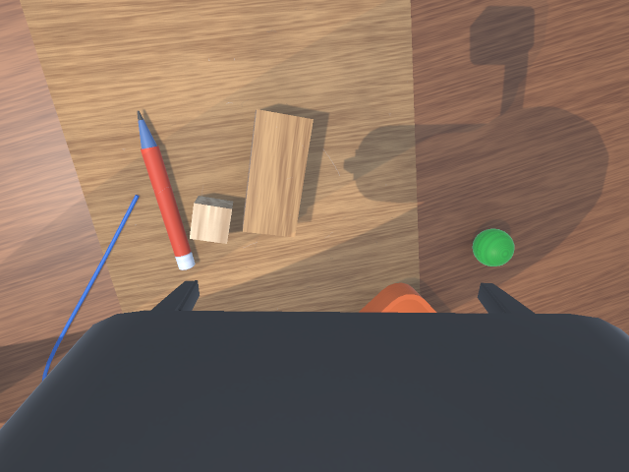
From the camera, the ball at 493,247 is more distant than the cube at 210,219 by 2.1 inches.
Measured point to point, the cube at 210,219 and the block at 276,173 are 2.7 inches apart.
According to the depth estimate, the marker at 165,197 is 12.6 inches from the camera.
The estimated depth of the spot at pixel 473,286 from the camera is 16.6 inches.
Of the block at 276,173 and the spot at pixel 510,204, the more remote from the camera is the spot at pixel 510,204.
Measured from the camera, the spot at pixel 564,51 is 14.1 inches away.
